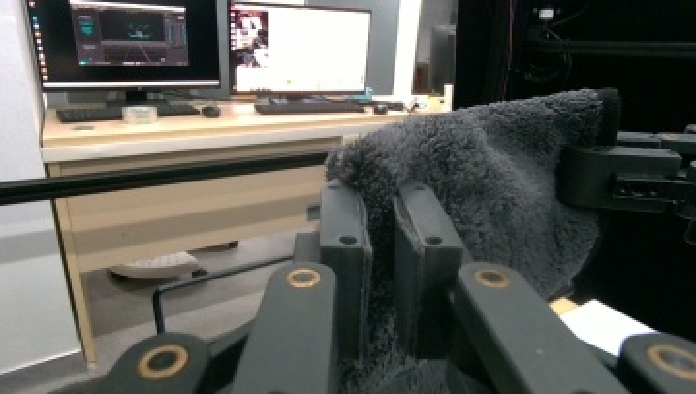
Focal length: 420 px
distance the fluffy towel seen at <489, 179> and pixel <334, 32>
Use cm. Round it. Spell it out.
One hundred seventy-eight centimetres.
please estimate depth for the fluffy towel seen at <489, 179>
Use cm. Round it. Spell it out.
Fourteen centimetres.
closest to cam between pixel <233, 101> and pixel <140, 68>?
Pixel <140, 68>.
